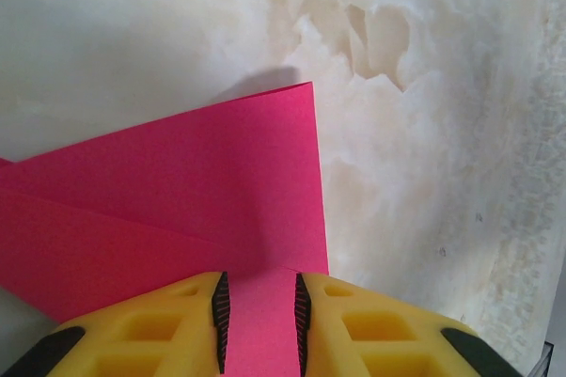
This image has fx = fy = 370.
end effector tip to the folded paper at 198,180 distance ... 3 centimetres.
